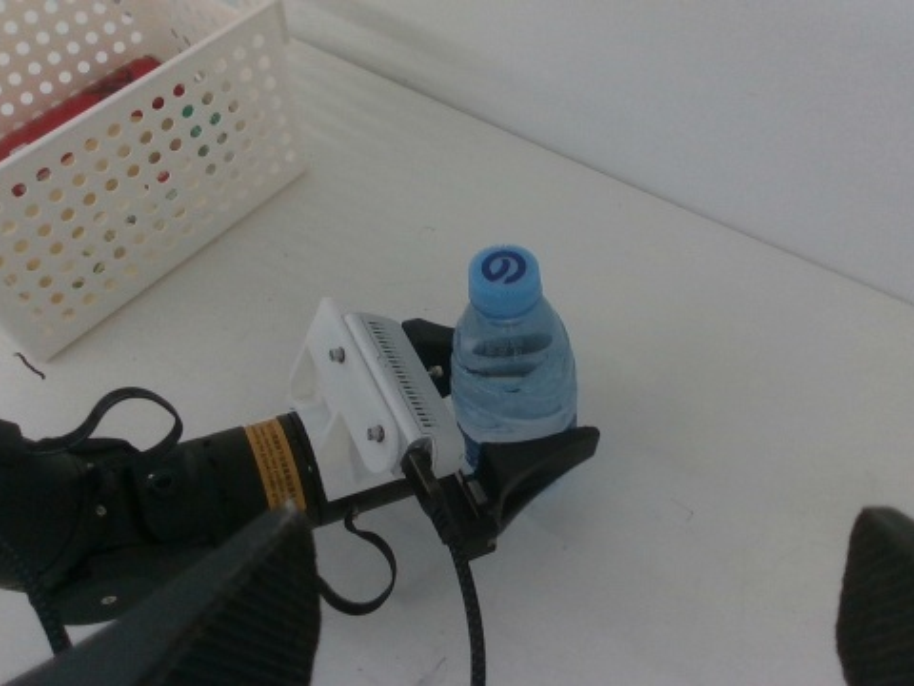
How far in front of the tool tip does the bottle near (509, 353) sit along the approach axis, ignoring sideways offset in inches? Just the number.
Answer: 10.4
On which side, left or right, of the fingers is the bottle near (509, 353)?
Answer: left
